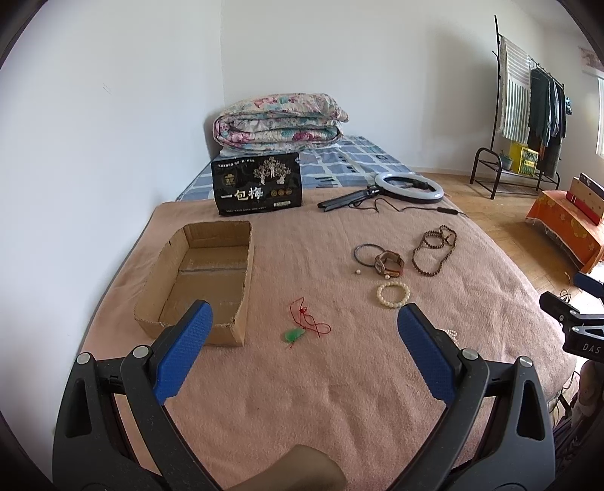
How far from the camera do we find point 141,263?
1.479 feet

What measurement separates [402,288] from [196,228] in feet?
1.435

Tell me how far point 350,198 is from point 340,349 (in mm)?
453

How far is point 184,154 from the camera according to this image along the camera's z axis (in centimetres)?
86.2

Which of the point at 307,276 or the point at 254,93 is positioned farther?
the point at 254,93

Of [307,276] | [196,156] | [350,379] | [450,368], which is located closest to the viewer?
[450,368]

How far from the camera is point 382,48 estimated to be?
4.113ft

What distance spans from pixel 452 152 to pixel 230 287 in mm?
2245

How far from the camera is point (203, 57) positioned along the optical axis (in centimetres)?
93.0

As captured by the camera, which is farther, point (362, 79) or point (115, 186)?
point (362, 79)

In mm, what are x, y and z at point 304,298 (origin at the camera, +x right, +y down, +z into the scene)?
(2, 100, 383)

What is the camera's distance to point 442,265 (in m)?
0.427

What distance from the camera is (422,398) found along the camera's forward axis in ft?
0.731

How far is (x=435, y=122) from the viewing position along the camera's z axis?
1.604 meters

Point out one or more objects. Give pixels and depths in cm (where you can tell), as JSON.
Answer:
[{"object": "black snack bag", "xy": [256, 185], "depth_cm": 59.9}, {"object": "cream bead bracelet", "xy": [392, 294]}, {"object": "long wooden bead necklace", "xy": [433, 249]}, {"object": "brown-strap watch", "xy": [389, 262], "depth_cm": 44.7}, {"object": "folded quilt", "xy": [279, 125], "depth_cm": 116.3}, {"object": "empty cardboard box", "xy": [204, 272], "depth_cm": 43.0}]

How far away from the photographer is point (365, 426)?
205 millimetres

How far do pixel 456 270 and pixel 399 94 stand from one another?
65.86 inches

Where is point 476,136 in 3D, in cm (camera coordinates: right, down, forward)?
(169.7, -99.7, 164.7)
